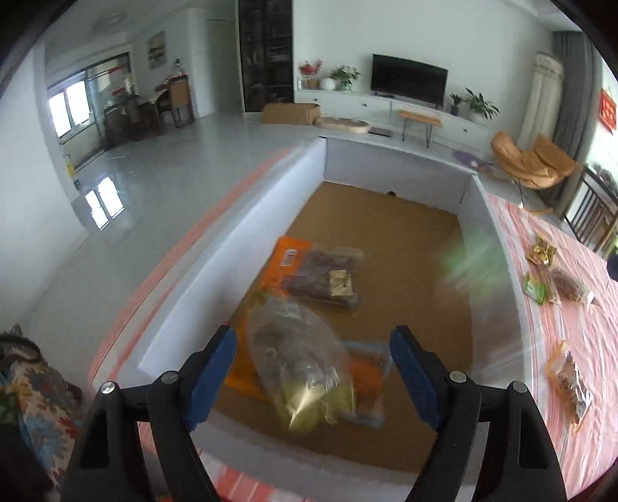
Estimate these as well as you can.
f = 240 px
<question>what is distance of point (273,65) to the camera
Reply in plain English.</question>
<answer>Maybe 216.6 centimeters.</answer>
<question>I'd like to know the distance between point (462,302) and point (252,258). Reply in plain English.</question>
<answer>The distance is about 28.6 centimeters.</answer>
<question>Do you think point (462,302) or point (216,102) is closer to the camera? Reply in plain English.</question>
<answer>The nearer one is point (462,302).</answer>
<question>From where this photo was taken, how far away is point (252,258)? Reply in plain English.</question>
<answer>Maybe 28.8 centimeters.</answer>
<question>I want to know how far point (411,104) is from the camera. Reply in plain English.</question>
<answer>Roughly 196.2 centimeters.</answer>
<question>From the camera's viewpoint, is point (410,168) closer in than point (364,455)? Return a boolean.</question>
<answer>false</answer>
